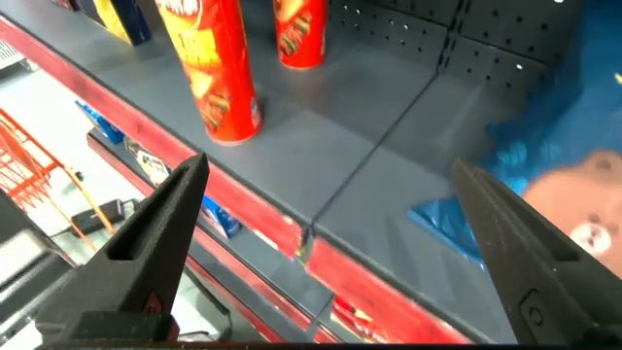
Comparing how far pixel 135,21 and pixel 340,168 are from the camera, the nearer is pixel 340,168.
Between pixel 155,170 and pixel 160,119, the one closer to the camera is pixel 160,119.
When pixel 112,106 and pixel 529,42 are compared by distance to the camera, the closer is pixel 529,42.
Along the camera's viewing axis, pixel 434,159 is 34.8 centimeters out.
